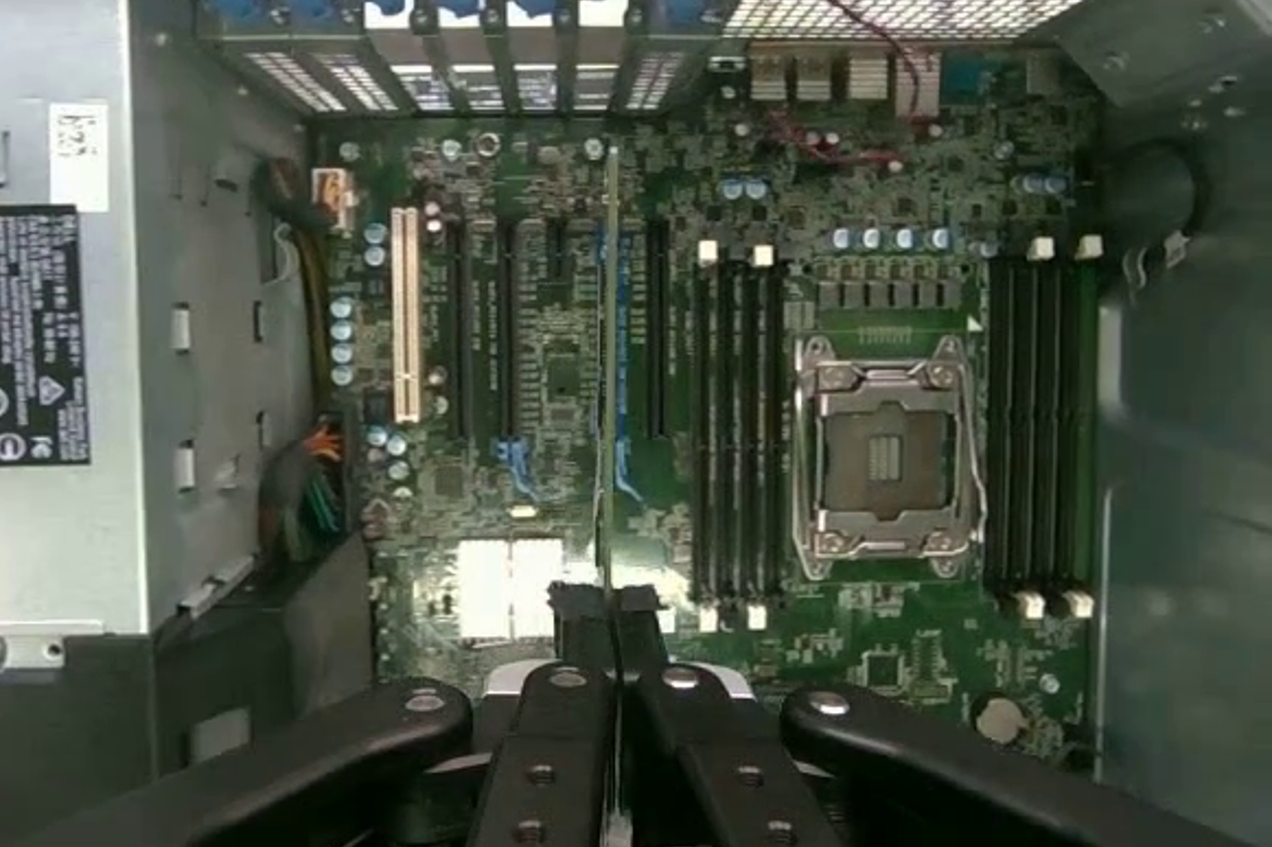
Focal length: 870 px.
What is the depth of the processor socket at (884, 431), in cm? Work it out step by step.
Physical span ~ 8.2 cm
Endpoints: (884, 362), (884, 557)
Apparent span = 557 - 362 = 195 px
Depth = focal length * physical span / apparent span = 870 * 8.2 / 195 = 36.6 cm
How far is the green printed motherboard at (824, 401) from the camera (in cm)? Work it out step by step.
Physical span ~ 31.5 cm
Endpoints: (335, 395), (1090, 405)
Apparent span = sqrt((1090 - 335)**2 + (405 - 395)**2) = 755 px
Depth = focal length * physical span / apparent span = 870 * 31.5 / 755 = 36.3 cm
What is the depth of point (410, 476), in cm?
36.0
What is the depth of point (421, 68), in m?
0.28
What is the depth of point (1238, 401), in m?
0.28
